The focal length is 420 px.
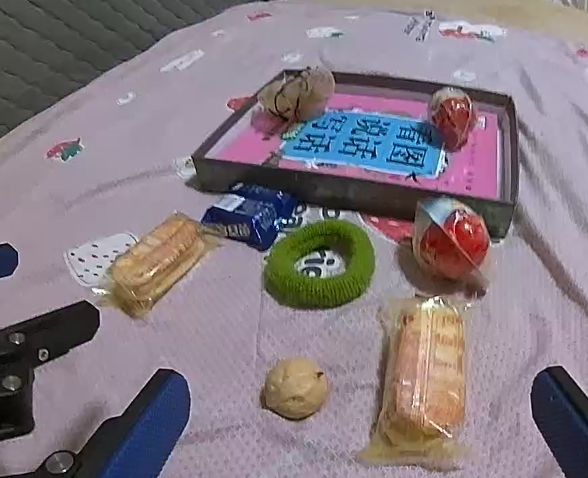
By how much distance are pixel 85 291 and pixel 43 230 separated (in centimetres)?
11.9

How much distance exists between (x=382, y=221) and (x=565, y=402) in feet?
0.87

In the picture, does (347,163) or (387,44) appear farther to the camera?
(387,44)

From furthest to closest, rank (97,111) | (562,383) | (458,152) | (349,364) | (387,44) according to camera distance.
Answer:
1. (387,44)
2. (97,111)
3. (458,152)
4. (349,364)
5. (562,383)

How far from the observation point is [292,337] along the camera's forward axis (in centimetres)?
25.2

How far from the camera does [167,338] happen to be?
0.869ft

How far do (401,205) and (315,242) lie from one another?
81mm

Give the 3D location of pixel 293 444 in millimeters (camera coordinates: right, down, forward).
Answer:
(-3, 106, 198)

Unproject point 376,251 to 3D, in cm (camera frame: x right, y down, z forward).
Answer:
(6.2, 1.0, 30.9)

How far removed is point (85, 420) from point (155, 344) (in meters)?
0.07

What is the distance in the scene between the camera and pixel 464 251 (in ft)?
0.80

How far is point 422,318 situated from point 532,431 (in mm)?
91

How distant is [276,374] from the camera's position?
0.21m

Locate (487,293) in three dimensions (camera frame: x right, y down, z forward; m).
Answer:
(0.131, 0.037, 0.259)

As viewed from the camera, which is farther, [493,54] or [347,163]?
[493,54]

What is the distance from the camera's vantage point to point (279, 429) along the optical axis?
0.674 ft

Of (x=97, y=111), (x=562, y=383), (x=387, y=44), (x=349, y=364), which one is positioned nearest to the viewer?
(x=562, y=383)

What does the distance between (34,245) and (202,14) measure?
91.1cm

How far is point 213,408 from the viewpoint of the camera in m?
0.22

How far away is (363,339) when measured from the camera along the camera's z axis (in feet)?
0.80

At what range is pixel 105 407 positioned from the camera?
0.23 meters

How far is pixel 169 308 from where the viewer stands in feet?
0.94
